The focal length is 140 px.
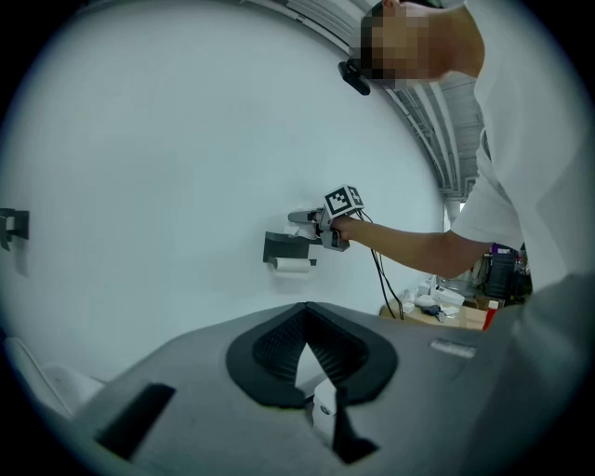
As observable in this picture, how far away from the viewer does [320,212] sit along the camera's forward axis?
365mm

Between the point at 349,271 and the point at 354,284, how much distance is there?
0.098 m

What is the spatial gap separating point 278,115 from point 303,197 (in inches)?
13.67

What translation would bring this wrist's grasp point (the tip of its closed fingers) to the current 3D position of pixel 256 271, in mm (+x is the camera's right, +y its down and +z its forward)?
(-147, 57, 321)

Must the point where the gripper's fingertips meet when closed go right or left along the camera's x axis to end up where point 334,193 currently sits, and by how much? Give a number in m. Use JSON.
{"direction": "right", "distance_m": 0.076}

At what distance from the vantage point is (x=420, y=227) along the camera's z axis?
1471 mm

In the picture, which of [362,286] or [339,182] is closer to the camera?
[339,182]

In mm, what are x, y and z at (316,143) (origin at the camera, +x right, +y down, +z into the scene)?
(74, -406, 545)

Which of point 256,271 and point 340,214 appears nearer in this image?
point 340,214

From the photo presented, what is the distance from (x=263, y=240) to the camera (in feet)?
1.445

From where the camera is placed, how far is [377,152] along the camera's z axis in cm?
83.7

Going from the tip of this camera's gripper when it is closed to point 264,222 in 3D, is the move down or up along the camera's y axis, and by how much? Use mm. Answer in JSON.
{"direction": "up", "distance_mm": 98}

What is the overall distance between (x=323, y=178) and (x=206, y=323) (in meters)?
0.679

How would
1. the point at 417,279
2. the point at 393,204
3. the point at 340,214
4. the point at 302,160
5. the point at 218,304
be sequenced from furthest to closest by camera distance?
1. the point at 417,279
2. the point at 393,204
3. the point at 302,160
4. the point at 218,304
5. the point at 340,214

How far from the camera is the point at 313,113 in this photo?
53.4cm

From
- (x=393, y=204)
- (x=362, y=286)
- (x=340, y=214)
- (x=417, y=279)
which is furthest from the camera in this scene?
(x=417, y=279)

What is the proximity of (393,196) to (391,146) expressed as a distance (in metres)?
0.491

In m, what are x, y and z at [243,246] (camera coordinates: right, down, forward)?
(-0.171, 0.031, 0.408)

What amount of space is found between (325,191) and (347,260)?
34.0cm

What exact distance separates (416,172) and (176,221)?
2238mm

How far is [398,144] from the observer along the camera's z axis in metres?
1.085

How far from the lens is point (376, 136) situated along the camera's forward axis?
0.836 m

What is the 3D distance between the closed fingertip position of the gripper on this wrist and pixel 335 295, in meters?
0.575

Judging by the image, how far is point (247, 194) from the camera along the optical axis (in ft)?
1.349

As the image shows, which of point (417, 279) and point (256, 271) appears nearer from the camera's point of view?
point (256, 271)

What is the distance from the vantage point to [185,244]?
32.4cm

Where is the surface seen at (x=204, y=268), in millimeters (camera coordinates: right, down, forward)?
(-270, 91, 352)
